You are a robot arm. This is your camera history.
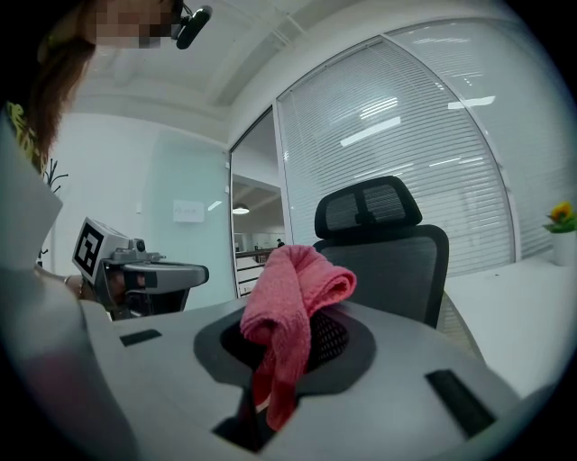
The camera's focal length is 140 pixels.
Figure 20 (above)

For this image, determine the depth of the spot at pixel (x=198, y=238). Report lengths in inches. 46.3 inches
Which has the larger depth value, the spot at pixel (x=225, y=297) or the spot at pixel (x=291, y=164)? the spot at pixel (x=225, y=297)
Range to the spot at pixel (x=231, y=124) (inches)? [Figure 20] 63.2 inches
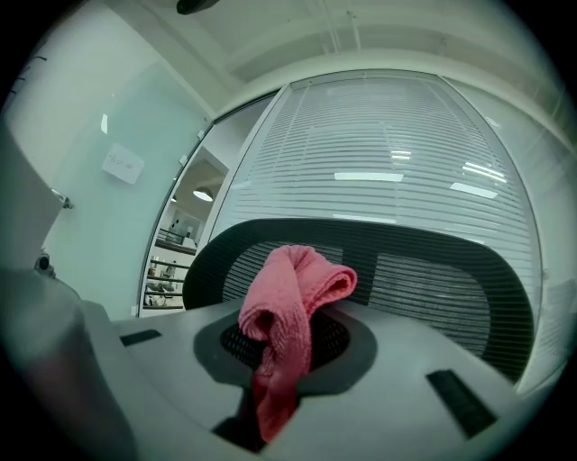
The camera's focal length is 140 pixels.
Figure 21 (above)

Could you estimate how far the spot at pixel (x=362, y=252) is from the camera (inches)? 4.8 inches
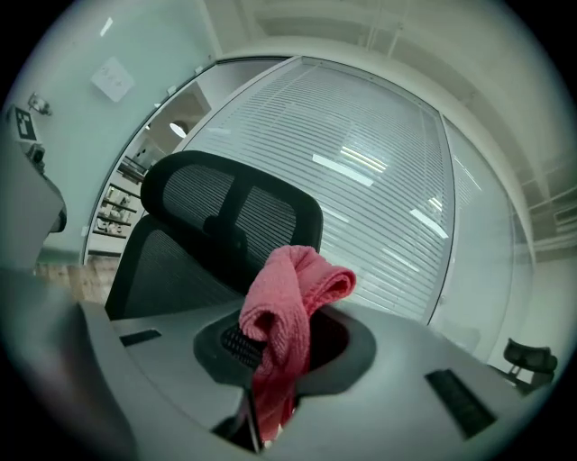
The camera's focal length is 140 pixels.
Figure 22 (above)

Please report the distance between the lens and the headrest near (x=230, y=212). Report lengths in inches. 8.6 inches
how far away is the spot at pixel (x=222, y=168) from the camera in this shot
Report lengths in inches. 8.7 inches
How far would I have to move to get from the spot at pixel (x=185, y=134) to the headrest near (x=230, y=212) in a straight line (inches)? 134.2 inches
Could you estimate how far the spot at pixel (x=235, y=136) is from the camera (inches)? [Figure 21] 53.2 inches
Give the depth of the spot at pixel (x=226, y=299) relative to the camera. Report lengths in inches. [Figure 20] 50.1 inches
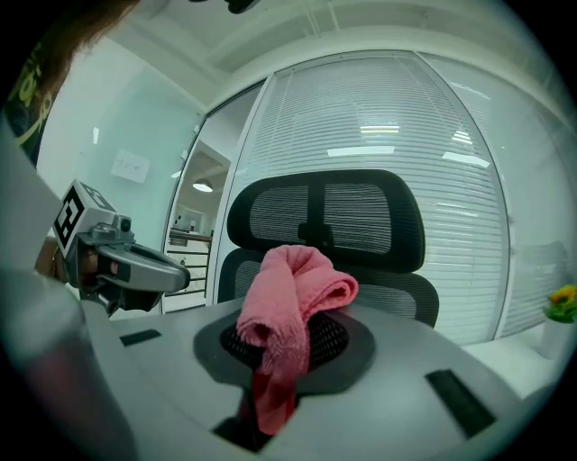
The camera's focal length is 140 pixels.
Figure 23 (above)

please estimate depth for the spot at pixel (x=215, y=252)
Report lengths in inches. 22.0 inches
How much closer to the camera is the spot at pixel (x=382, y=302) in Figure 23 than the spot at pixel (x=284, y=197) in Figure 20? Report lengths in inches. 26.1 inches
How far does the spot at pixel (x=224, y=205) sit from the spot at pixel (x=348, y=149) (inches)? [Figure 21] 18.2 inches
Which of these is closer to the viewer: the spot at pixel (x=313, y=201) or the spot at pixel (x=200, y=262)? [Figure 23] the spot at pixel (x=313, y=201)
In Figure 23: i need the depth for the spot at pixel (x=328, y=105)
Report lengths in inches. 19.2 inches
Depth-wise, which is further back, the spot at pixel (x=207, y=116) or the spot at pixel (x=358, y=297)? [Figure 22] the spot at pixel (x=207, y=116)
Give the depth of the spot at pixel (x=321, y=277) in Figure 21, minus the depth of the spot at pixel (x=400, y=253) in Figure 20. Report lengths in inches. -12.0 inches
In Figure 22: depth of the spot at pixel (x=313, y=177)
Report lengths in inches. 15.6 inches
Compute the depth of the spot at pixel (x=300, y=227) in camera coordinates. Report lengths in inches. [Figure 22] 6.4 inches
